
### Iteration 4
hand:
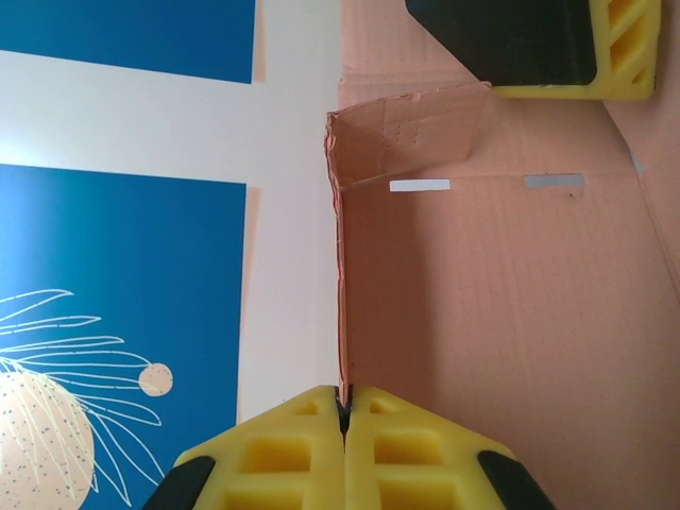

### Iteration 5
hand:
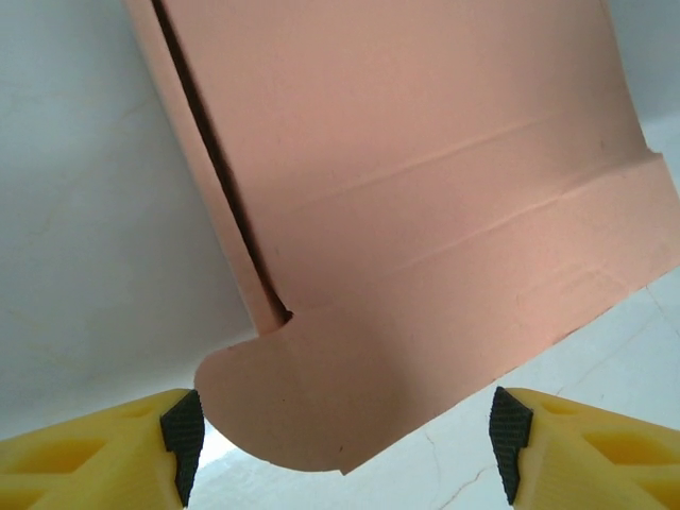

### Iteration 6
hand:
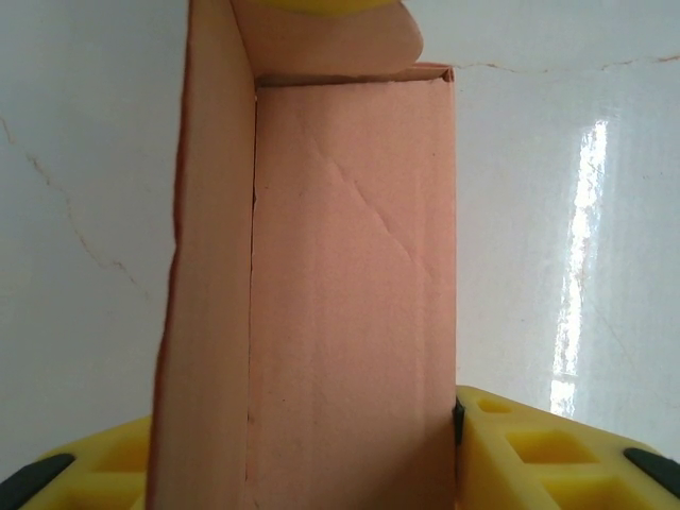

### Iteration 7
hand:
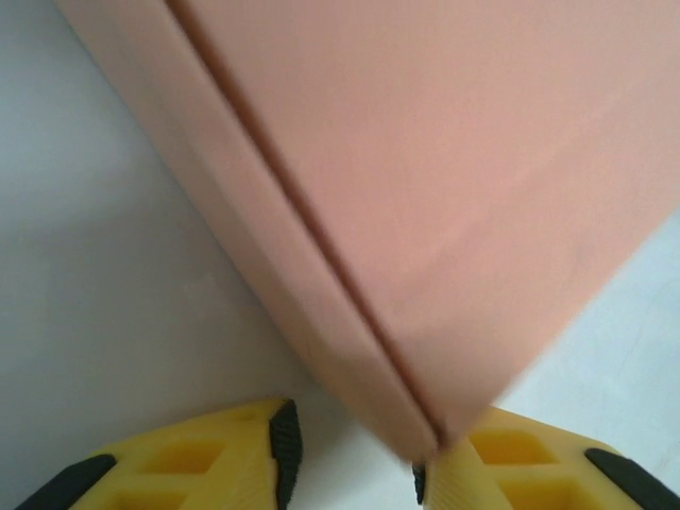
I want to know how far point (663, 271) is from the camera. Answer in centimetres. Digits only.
15.3
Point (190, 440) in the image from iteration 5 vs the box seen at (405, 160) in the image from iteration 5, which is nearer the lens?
point (190, 440) in the image from iteration 5
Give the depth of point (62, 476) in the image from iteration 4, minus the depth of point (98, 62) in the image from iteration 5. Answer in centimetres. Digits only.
30.6
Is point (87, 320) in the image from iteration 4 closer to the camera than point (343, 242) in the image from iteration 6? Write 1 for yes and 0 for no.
0
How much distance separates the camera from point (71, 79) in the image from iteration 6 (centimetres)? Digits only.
19.4
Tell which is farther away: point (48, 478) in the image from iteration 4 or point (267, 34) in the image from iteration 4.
point (267, 34) in the image from iteration 4
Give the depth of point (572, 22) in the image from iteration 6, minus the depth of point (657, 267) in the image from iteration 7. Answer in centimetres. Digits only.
2.9
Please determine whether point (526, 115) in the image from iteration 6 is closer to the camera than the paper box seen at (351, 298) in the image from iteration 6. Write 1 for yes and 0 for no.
0
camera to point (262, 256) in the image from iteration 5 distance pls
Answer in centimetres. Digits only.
10.0
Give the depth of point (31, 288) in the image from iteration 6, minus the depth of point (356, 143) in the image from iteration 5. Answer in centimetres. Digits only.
8.0
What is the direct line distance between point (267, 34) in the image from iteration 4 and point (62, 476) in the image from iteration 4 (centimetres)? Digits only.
55.3
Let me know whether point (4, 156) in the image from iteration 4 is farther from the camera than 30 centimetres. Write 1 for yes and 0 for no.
1
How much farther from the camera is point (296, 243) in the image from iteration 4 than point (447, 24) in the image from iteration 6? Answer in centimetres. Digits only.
32.4
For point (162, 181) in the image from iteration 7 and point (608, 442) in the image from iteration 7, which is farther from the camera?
point (608, 442) in the image from iteration 7
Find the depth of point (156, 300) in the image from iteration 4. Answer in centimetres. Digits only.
46.8
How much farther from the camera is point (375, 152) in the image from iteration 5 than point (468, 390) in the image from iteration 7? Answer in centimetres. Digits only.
4.5
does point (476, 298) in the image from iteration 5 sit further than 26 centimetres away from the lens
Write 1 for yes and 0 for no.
0
